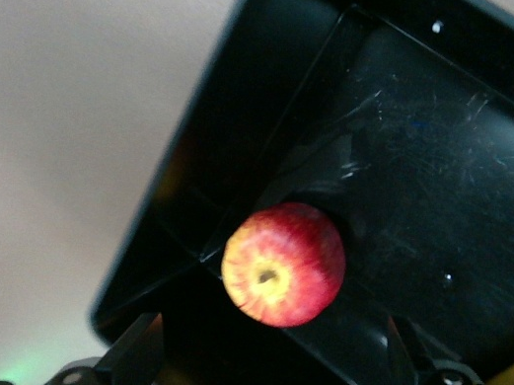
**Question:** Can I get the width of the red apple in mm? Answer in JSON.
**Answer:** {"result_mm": 75}

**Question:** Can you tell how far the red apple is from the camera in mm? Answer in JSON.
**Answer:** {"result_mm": 208}

